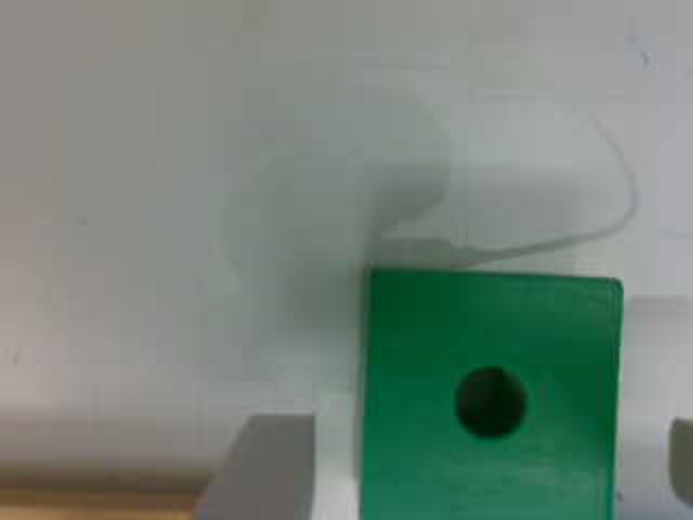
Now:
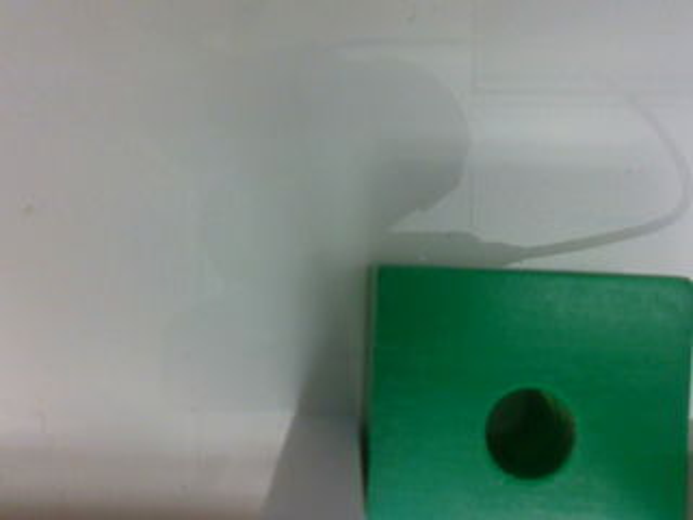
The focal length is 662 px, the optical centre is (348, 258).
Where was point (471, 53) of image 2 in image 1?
[448, 90]
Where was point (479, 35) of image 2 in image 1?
[455, 76]
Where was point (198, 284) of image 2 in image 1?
[222, 282]
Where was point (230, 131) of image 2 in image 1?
[249, 155]
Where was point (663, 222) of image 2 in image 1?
[607, 230]
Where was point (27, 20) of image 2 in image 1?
[79, 63]
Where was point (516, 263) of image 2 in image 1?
[483, 264]
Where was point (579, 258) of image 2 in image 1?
[538, 260]
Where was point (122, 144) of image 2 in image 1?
[159, 166]
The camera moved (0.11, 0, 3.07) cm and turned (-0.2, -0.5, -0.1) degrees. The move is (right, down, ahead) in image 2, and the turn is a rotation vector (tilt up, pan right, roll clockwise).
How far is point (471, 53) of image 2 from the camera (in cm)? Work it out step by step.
Match in image 1: (448, 90)
Lens distortion: small
Without the rotation = (448, 90) rotated by (0.2, 0.5, 0.1) degrees = (454, 87)
Disparity in y = 87 - 53 = 34 px
Pixels from centre = 87 - 258 = -171 px
Depth = (focal length × move down - pixels from centre × move ahead) / disparity = (662 × 0 - (-171) × 3.07) / 34 = (0 - (-524.97)) / 34 = 524.97 / 34 = 15.4 cm
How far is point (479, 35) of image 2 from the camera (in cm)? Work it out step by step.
Match in image 1: (455, 76)
Lens distortion: small
Without the rotation = (455, 76) rotated by (0.2, 0.5, 0.1) degrees = (461, 73)
Disparity in y = 73 - 35 = 38 px
Pixels from centre = 73 - 258 = -185 px
Depth = (focal length × move down - pixels from centre × move ahead) / disparity = (662 × 0 - (-185) × 3.07) / 38 = (0 - (-567.95)) / 38 = 567.95 / 38 = 14.9 cm
